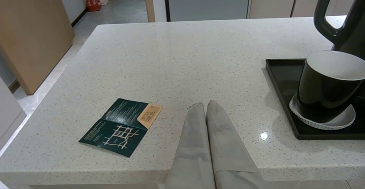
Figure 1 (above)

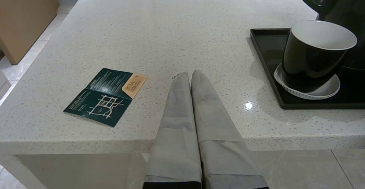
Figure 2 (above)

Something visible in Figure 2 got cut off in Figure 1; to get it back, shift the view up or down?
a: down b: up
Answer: a: down
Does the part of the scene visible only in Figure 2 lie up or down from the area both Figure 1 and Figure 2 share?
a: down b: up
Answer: a: down
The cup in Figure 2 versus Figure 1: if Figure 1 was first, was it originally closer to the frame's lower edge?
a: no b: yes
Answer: b: yes
